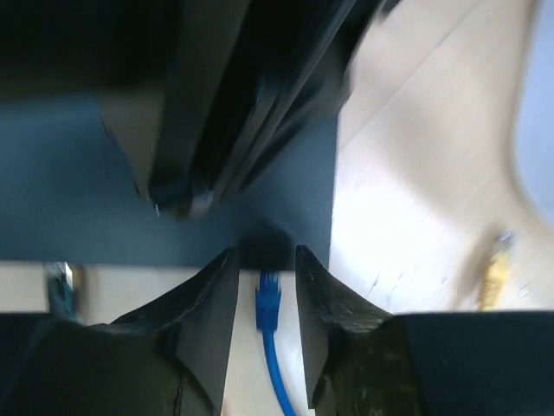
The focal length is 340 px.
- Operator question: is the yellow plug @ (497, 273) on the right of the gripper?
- Yes
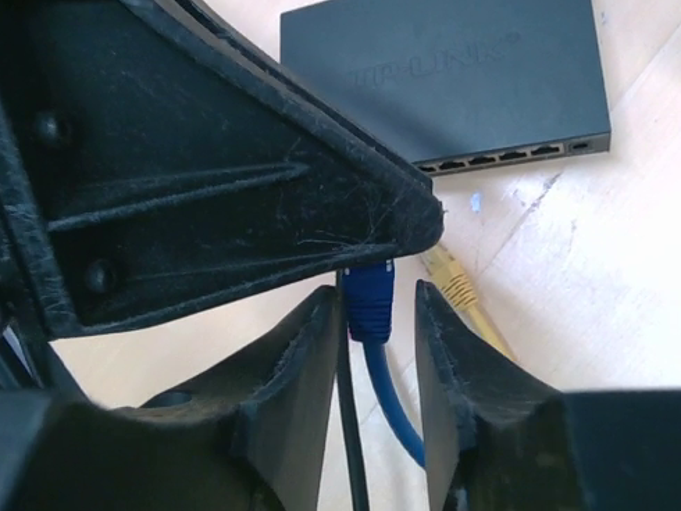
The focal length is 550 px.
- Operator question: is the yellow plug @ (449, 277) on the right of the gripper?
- Yes
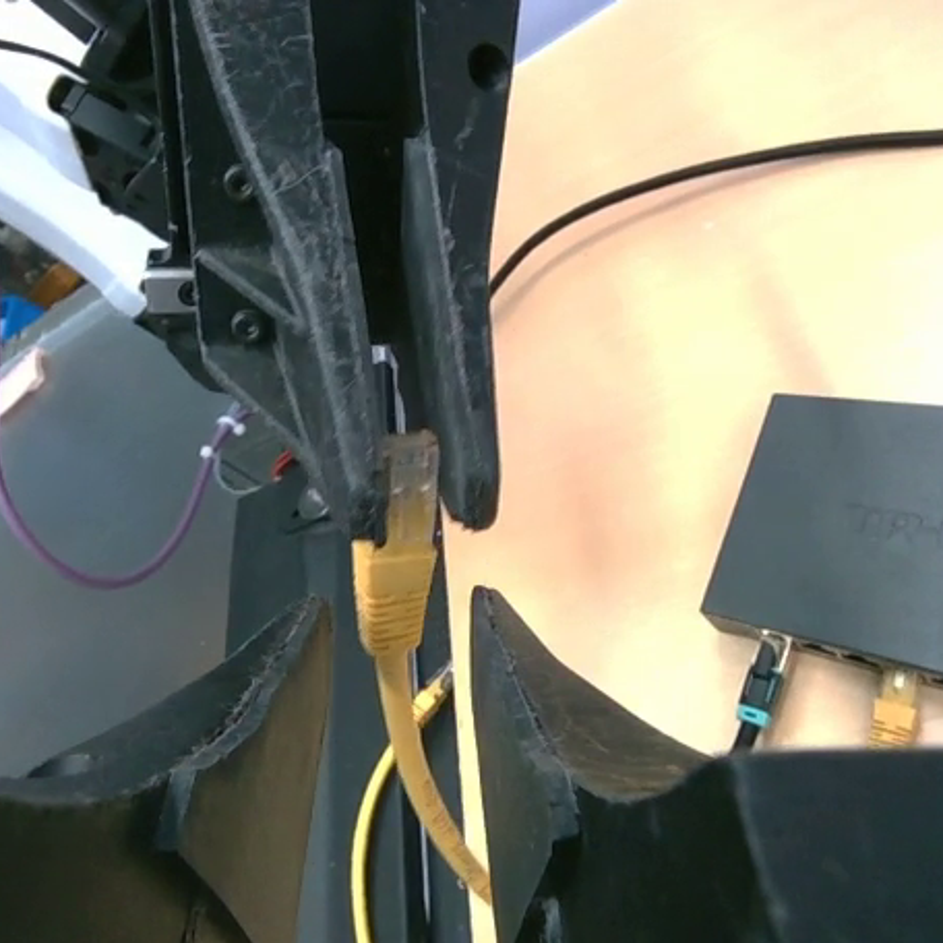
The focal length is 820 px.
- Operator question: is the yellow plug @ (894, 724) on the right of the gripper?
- Yes
